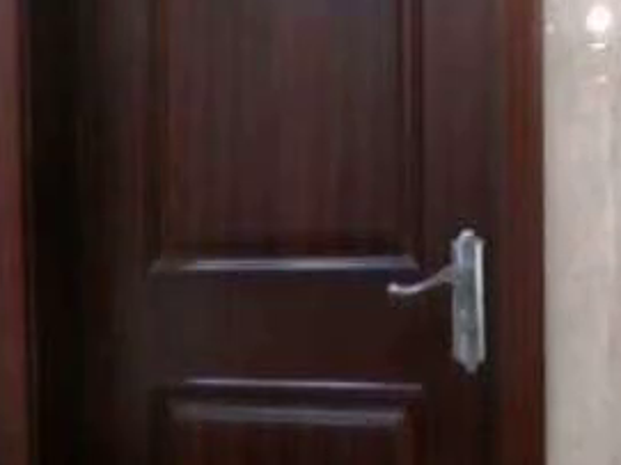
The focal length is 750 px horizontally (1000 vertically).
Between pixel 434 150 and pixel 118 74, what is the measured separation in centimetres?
51.7

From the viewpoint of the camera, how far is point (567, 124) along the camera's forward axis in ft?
2.947

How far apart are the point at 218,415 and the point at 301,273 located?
8.40 inches

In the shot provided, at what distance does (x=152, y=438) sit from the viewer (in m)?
1.218

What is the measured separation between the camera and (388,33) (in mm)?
1088

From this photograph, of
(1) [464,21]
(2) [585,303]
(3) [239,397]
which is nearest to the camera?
(2) [585,303]

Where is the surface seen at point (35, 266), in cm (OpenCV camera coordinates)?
(-39.7, 3.9, 118.8)

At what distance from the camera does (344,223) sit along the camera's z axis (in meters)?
1.109

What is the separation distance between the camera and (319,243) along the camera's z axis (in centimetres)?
112.2

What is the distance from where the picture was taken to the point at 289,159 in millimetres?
1143

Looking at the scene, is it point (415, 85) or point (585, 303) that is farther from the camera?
point (415, 85)

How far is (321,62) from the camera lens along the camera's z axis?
1.126m

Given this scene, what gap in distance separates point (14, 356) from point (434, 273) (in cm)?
61.6

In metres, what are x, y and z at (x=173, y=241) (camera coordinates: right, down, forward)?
(-0.207, 0.011, 1.211)

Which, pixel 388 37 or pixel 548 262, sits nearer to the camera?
pixel 548 262

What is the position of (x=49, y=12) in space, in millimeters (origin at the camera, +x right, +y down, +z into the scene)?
(-384, -247, 1223)

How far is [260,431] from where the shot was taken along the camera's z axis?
3.786 feet

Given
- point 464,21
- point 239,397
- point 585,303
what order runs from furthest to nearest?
point 239,397 > point 464,21 > point 585,303

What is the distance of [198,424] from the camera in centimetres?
119.1

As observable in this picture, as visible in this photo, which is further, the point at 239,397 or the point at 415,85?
the point at 239,397

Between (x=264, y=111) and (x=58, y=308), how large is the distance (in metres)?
0.392

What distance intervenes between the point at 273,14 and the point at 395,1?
0.189 meters

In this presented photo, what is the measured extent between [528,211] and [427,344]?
237mm
